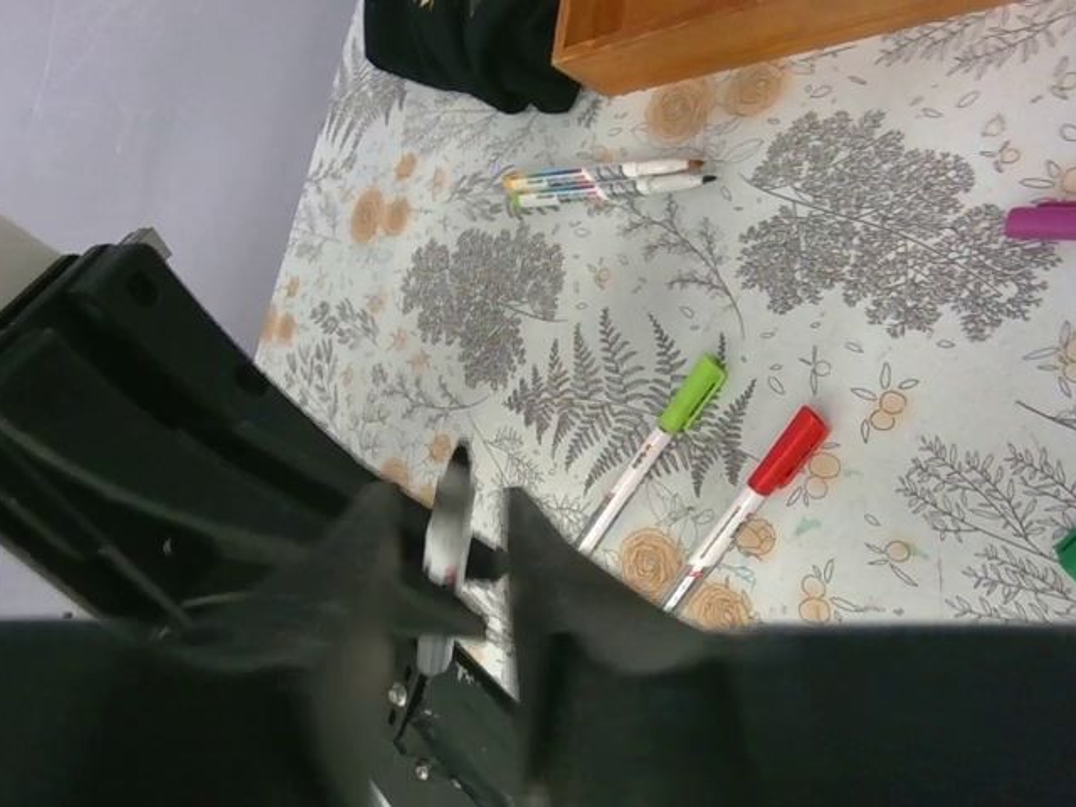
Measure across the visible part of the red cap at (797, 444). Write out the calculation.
Physical size ≈ 4.0 cm
Opposite edges: (761, 494), (818, 416)
Apparent size = √((818 − 761)² + (494 − 416)²) = 97 px
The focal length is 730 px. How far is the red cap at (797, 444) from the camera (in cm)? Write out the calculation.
Depth = focal length × physical size ÷ apparent size = 730 × 4.0 ÷ 97 = 30.1 cm
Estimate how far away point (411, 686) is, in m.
0.48
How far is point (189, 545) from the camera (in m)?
0.19
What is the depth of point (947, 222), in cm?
28.2
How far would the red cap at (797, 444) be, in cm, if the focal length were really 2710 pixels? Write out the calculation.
Depth = focal length × physical size ÷ apparent size = 2710 × 4.0 ÷ 97 = 111.8 cm
